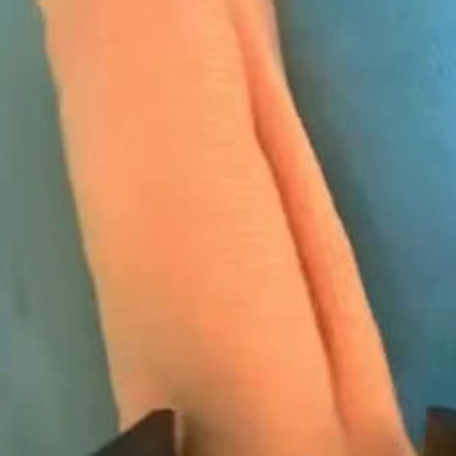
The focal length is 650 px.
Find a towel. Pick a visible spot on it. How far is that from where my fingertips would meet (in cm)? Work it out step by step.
Where the fingertips would meet: at (301, 430), depth ≈ 10.9 cm
Towel: at (231, 309), depth ≈ 10.8 cm
Ahead = object depth − fingertip depth = 10.8 − 10.9 = -0.1 cm
Right of the fingertips ≈ -1.2 cm
Down from the fingertips ≈ -2.0 cm
Distance = √(ahead² + right² + down²) = √((-0.1)² + (-1.2)² + (-2.0)²) = 2.3 cm
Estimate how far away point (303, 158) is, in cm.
12.5
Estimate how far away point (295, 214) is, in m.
0.12
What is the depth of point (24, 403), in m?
0.14
